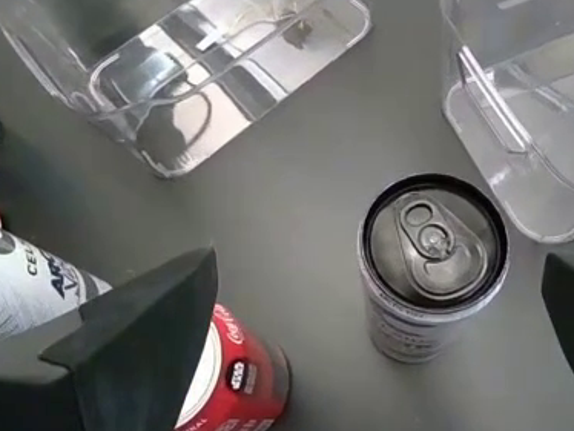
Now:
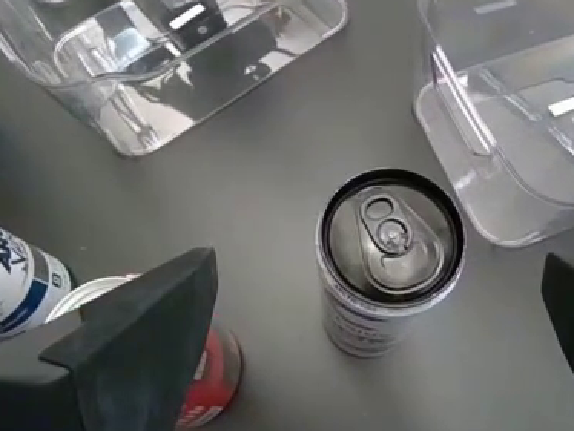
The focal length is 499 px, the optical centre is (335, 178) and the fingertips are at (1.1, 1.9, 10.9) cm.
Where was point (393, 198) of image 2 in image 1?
[432, 203]
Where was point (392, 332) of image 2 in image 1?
[438, 337]
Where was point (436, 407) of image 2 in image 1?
[488, 411]
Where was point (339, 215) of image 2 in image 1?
[379, 223]
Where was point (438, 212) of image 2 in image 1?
[478, 214]
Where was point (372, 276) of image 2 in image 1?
[416, 283]
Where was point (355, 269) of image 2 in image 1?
[398, 276]
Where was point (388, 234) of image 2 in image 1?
[429, 240]
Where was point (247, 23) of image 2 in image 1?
[272, 39]
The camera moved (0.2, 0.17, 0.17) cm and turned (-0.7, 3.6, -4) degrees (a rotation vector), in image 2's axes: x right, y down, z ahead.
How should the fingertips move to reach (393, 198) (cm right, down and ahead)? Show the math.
Match in image 1: (432, 203)
Lens distortion: small
Corrected for the turn = (432, 203) rotated by (0.7, -3.6, 4) degrees = (398, 202)
Disparity in x = 398 − 393 = 5 px, too small to triangulate
Estimated depth ≈ 18.9 cm
Right of the camera = (x − centre x) × depth / focal length = (393 − 335) × 18.9 / 499 = 2.2 cm
Down from the camera = (y − centre y) × depth / focal length = (198 − 178) × 18.9 / 499 = 0.8 cm
Offset = (right, down, depth) − fingertips = (2.2, 0.8, 18.9) − (1.1, 1.9, 10.9) = (1.1, -1.1, 8.0) cm
If I closed now, would that point be between the fingertips? no
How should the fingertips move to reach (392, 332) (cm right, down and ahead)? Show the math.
Match in image 1: (438, 337)
Lens distortion: small
Corrected for the turn = (438, 337) rotated by (0.7, -3.6, 4) degrees = (394, 334)
Disparity in x = 394 − 392 = 2 px, too small to triangulate
Estimated depth ≈ 21.7 cm
Right of the camera = (x − centre x) × depth / focal length = (392 − 335) × 21.7 / 499 = 2.5 cm
Down from the camera = (y − centre y) × depth / focal length = (332 − 178) × 21.7 / 499 = 6.7 cm
Offset = (right, down, depth) − fingertips = (2.5, 6.7, 21.7) − (1.1, 1.9, 10.9) = (1.4, 4.8, 10.8) cm
If I closed now, would that point be between the fingertips? no
